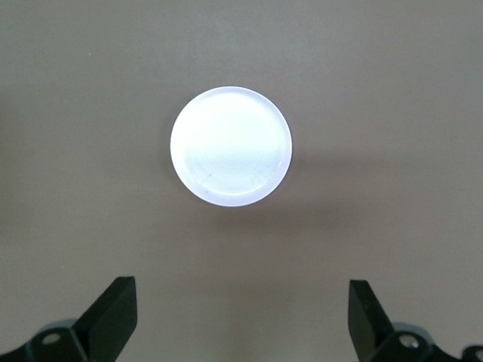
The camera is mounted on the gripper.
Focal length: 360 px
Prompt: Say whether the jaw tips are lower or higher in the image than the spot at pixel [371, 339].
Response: Higher

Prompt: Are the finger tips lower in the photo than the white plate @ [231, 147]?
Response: Yes

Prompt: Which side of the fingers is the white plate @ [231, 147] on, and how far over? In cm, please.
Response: Left by 4.5 centimetres

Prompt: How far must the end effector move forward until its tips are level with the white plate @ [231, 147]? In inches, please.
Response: 16.1 inches

